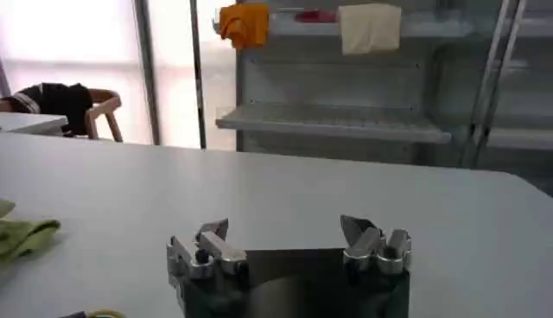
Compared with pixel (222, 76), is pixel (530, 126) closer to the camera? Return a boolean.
True

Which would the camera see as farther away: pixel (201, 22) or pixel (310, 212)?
Pixel (201, 22).

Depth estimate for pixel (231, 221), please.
1.2 ft.

